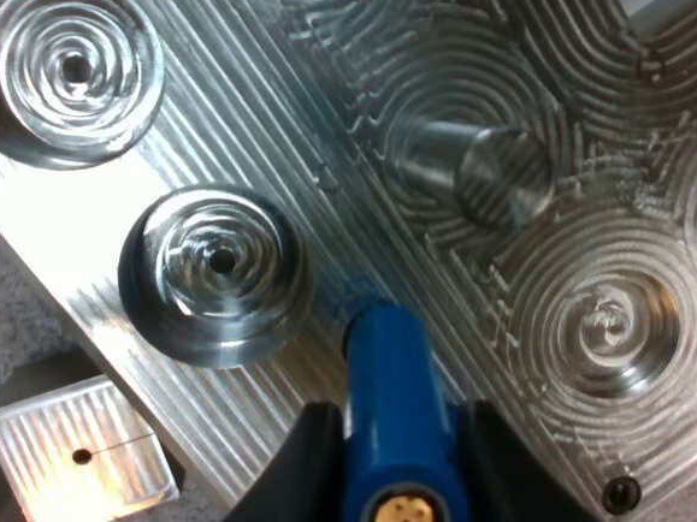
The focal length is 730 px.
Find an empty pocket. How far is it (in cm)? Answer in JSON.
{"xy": [216, 277], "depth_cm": 16.2}
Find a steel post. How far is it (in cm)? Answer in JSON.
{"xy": [491, 172], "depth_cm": 11.6}
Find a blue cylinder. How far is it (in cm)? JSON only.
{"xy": [397, 419], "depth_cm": 10.0}
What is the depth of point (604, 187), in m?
0.165
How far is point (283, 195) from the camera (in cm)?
15.6
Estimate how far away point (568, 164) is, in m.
0.162
